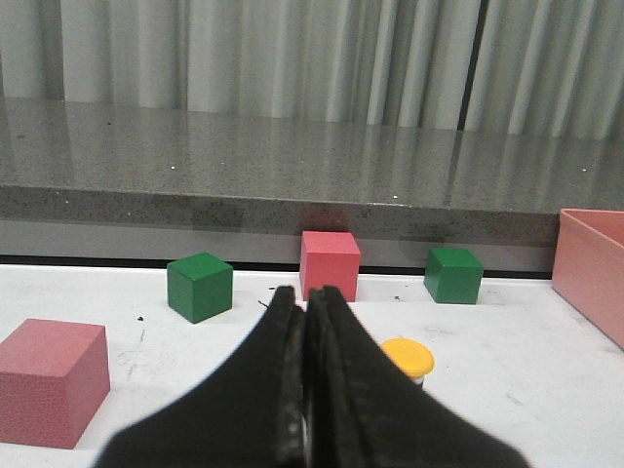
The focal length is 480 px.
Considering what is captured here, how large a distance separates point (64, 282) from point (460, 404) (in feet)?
1.39

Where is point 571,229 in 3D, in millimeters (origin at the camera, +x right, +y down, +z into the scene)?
(302, 20, 562)

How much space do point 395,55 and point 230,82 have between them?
15.94 inches

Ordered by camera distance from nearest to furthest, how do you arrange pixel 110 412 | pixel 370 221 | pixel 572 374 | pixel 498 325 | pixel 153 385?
pixel 110 412 < pixel 153 385 < pixel 572 374 < pixel 498 325 < pixel 370 221

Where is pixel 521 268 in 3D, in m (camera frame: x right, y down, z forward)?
(0.274, 0.074, 0.632)

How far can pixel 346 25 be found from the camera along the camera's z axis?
43.20 inches

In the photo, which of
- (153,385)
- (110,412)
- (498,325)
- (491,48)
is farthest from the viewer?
(491,48)

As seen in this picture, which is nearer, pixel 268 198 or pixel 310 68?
pixel 268 198

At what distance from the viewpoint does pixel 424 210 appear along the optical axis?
1.904 ft

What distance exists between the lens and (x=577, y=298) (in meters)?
0.56

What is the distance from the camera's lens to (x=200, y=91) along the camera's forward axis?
3.723 ft

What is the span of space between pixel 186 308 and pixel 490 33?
1.01 meters

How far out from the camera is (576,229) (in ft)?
1.82

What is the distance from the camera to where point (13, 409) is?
1.025 feet

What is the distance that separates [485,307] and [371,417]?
53.0 centimetres

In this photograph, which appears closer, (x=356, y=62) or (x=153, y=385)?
(x=153, y=385)

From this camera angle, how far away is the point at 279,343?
0.09m

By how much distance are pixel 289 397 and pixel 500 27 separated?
125.5 cm

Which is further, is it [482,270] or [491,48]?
[491,48]

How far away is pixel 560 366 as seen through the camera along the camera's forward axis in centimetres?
45.8

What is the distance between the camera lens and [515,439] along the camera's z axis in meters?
0.36

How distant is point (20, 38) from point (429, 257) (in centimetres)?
101.4

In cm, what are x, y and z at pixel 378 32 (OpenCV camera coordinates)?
(15.5, -42.0, 112.3)
